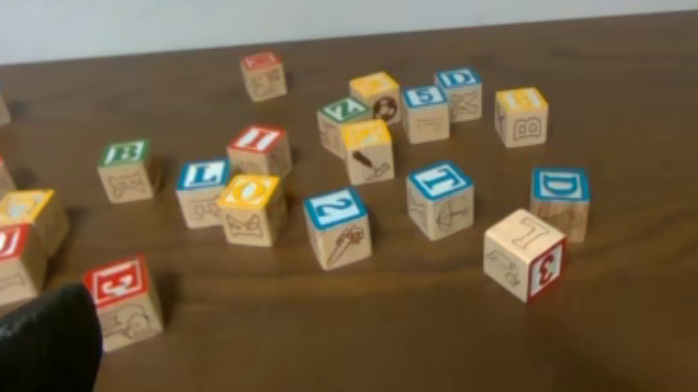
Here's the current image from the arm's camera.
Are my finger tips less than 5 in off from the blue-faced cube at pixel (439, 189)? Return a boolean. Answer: False
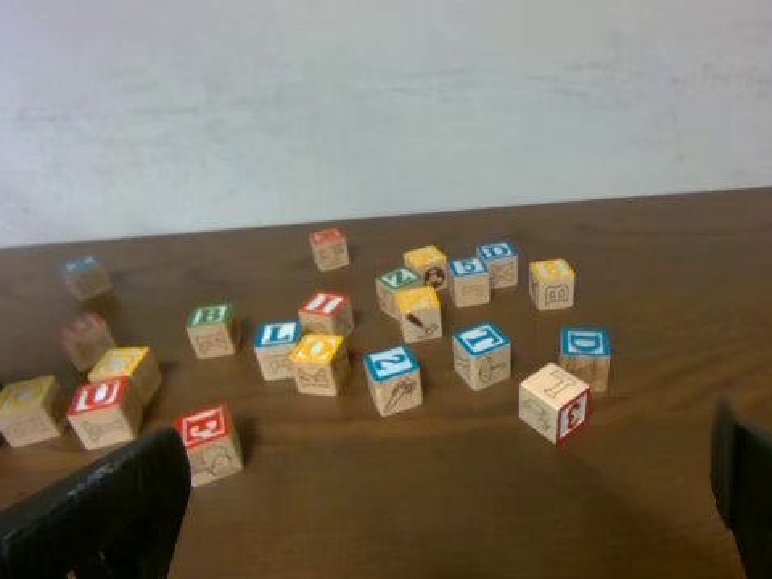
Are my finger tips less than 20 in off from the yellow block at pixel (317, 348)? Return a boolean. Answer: True
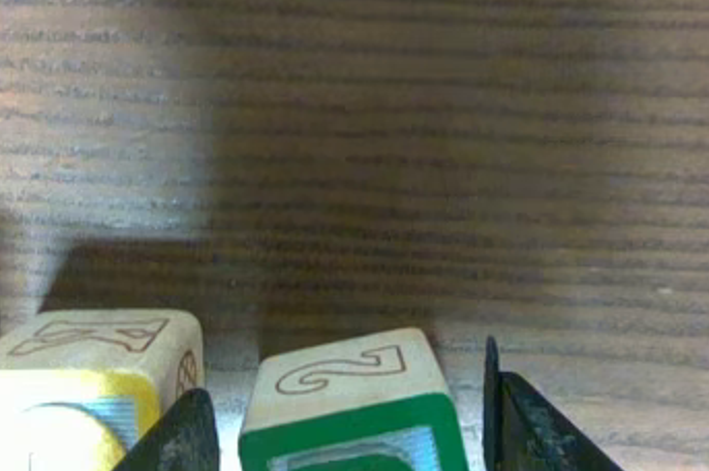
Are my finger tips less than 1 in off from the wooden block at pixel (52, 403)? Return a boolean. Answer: False
